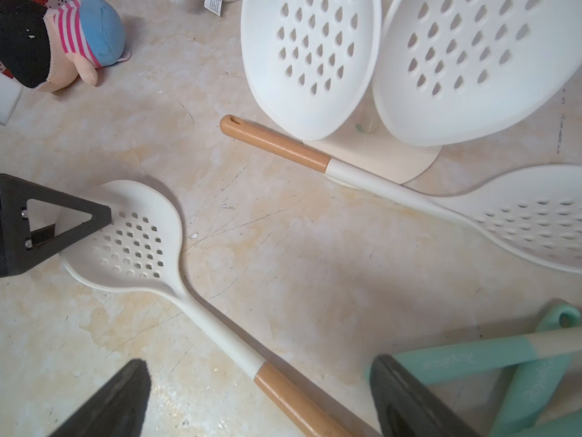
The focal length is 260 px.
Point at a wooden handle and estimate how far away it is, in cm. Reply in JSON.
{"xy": [305, 413], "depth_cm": 19.2}
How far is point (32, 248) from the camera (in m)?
0.20
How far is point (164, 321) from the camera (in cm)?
25.6
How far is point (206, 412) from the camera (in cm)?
22.1
